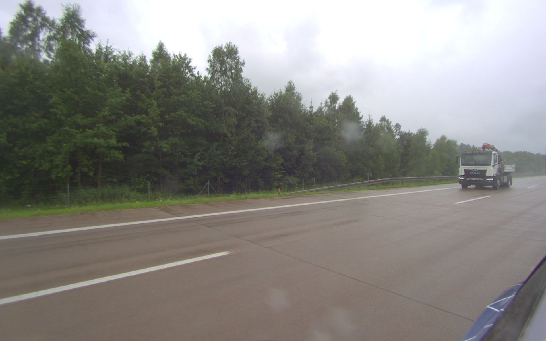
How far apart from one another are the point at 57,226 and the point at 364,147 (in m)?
45.7

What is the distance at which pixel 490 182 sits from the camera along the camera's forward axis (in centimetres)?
2117

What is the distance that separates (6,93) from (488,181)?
35776 millimetres

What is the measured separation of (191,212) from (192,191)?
1940 cm

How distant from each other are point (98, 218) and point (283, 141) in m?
26.5

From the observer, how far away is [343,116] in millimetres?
44095

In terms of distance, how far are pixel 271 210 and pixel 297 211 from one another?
0.96 m

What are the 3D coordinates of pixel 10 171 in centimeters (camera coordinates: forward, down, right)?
(1972, 30, -1811)

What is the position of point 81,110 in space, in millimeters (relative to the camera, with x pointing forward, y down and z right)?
(21443, -4173, -14250)

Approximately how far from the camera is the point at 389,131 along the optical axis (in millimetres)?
63816

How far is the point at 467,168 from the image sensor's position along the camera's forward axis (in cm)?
2216

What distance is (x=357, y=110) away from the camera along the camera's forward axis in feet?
170

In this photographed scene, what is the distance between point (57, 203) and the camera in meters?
19.2

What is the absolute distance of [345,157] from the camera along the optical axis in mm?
39465

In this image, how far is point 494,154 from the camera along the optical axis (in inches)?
847

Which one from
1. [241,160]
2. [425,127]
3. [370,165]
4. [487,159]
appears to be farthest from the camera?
[425,127]

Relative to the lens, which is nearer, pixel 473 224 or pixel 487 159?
pixel 473 224

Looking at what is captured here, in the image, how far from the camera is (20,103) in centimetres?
1987

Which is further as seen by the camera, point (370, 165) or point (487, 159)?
point (370, 165)

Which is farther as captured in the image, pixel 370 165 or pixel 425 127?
pixel 425 127

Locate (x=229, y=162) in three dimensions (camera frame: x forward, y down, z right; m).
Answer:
(27.38, -0.42, -3.84)

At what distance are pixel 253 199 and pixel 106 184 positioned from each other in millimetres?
17561

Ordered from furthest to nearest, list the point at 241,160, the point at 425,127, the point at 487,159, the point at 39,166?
the point at 425,127 > the point at 241,160 > the point at 487,159 > the point at 39,166
